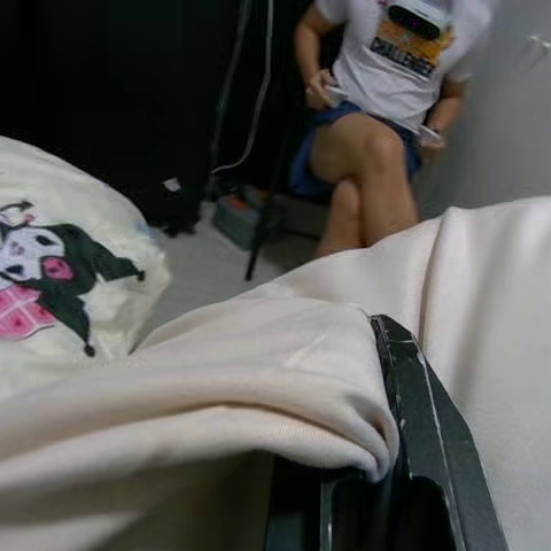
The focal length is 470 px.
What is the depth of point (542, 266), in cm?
11.9
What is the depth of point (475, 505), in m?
0.061
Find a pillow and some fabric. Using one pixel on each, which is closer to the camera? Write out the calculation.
Pillow: pixel (66, 274), depth ≈ 58.2 cm
Fabric: pixel (392, 71), depth ≈ 121.1 cm
Comparison: 58.2 < 121.1
Closer to the camera: pillow
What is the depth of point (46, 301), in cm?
54.2
